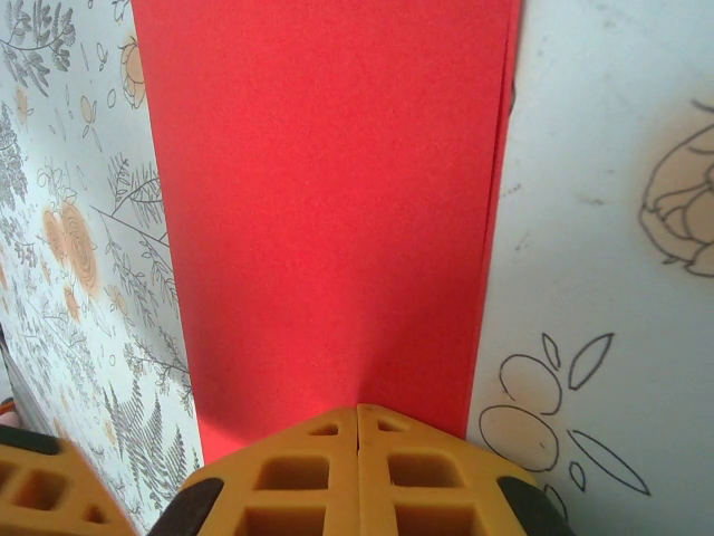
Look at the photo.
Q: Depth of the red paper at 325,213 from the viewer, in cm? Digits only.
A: 8.5
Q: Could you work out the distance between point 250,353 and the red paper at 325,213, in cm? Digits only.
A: 5.3
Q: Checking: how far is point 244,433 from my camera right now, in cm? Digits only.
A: 13.5
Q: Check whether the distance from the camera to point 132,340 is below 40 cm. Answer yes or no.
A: Yes.
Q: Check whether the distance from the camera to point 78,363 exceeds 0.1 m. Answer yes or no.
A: Yes.
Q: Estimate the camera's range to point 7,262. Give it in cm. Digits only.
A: 36.6
